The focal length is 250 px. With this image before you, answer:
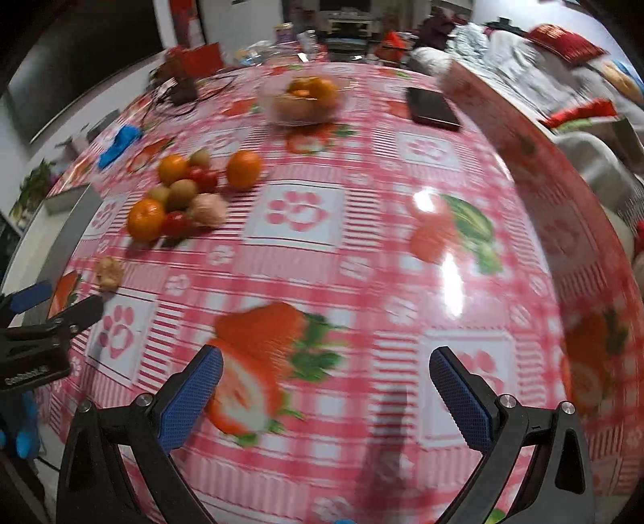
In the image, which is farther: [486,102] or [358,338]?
[486,102]

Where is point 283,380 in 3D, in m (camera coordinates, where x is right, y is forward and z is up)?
(-0.023, 0.129, -0.059)

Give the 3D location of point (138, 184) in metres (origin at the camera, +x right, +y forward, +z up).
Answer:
(-0.235, 0.234, 0.115)

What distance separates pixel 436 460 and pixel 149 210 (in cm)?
27.1

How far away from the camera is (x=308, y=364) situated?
0.134 meters

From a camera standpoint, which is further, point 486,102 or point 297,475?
point 486,102

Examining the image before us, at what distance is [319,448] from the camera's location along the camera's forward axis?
0.110 meters

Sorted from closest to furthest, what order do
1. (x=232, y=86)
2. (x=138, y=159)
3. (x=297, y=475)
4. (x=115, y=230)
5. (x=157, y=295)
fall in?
(x=297, y=475) < (x=157, y=295) < (x=115, y=230) < (x=138, y=159) < (x=232, y=86)

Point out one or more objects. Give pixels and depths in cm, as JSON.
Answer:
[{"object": "bowl", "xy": [306, 101], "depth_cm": 22.2}]

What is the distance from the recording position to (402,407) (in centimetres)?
12.0

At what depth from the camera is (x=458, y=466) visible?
9.7cm

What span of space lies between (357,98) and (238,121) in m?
0.190

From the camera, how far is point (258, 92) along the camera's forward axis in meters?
0.233

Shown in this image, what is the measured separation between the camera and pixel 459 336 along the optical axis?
13.9 cm

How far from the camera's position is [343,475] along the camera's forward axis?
10.1cm

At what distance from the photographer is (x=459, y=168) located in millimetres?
225

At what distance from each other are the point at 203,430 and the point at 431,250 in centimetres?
19.4

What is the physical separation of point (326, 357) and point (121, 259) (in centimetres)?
20.5
